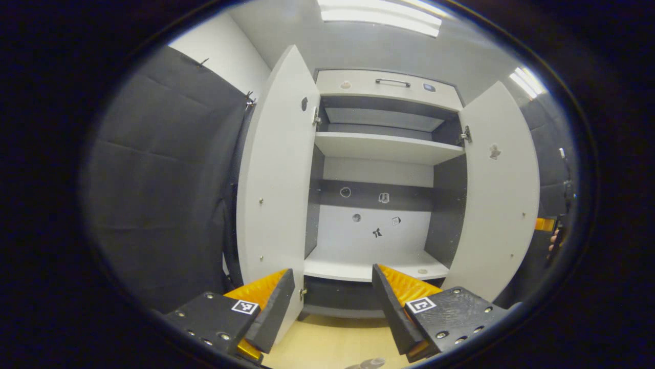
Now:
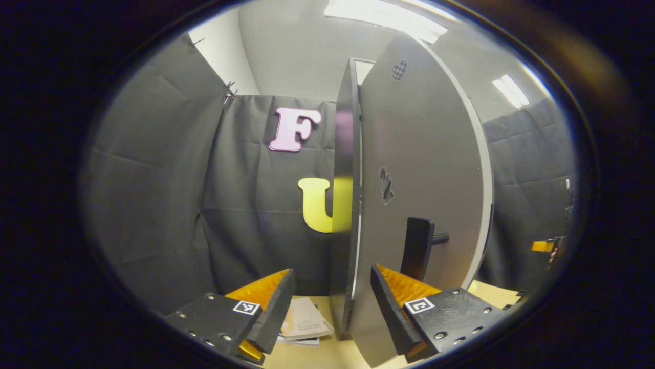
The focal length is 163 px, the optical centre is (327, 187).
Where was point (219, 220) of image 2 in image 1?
[236, 203]
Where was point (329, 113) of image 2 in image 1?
hidden
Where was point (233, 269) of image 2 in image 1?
hidden
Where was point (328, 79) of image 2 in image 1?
hidden
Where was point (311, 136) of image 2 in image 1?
hidden
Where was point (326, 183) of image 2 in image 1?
hidden
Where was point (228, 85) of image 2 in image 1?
[247, 94]
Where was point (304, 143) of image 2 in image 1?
hidden
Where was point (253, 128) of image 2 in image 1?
hidden
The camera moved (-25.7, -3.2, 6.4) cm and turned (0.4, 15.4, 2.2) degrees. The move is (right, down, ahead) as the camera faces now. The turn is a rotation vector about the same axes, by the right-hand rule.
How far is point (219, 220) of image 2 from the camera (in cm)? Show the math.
In image 1: (236, 203)
Lens distortion: too large to triangulate
Depth ≈ 65.8 cm
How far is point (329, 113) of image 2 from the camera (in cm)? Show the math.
In image 1: hidden, so can't triangulate
Depth ≈ 101.7 cm
